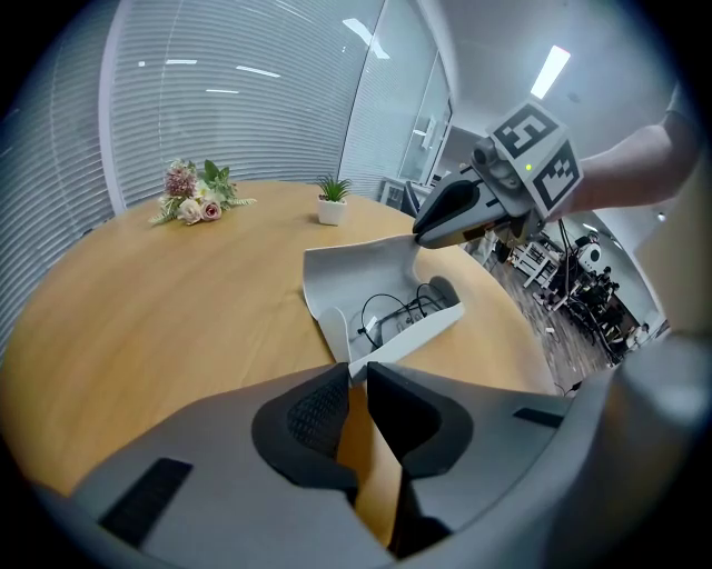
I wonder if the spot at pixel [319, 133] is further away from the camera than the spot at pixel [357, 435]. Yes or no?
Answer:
Yes
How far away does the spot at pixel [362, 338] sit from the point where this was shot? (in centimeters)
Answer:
13.9 centimetres
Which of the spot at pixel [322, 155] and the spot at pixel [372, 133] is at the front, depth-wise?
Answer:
The spot at pixel [322, 155]
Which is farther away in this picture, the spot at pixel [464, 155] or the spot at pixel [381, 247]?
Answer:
The spot at pixel [464, 155]
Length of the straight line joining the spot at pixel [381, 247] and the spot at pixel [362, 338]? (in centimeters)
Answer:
10.1 centimetres
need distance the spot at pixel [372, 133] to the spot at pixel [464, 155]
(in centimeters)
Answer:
366.6 centimetres
